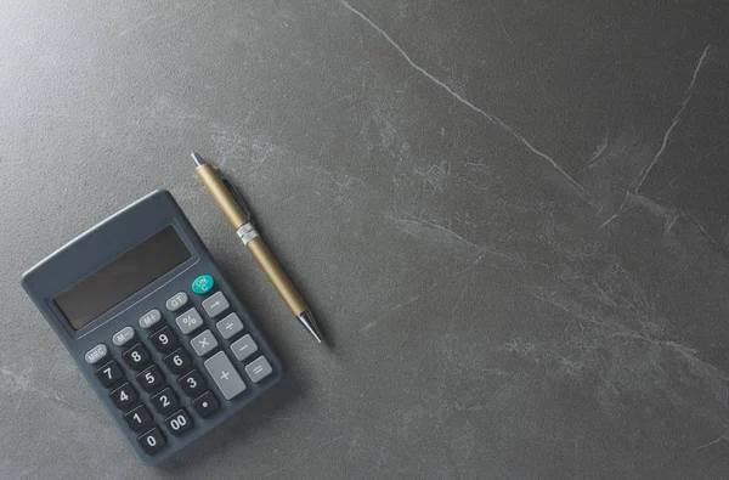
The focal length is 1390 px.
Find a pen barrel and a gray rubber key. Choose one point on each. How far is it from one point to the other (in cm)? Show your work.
Pen barrel: pixel (276, 275), depth ≈ 85.8 cm
Gray rubber key: pixel (225, 376), depth ≈ 84.0 cm
Offset across the image ≈ 6.7 cm
Depth offset = 85.8 - 84.0 = 1.8 cm
Distance = √(offset across the image² + depth offset²) = √(6.7² + 1.8²) = 6.9 cm
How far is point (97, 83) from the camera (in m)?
0.887
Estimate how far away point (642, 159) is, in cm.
86.6
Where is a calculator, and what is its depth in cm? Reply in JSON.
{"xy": [153, 326], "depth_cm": 84.2}
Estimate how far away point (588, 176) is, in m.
0.865
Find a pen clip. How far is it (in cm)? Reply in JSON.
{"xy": [236, 196], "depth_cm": 87.2}
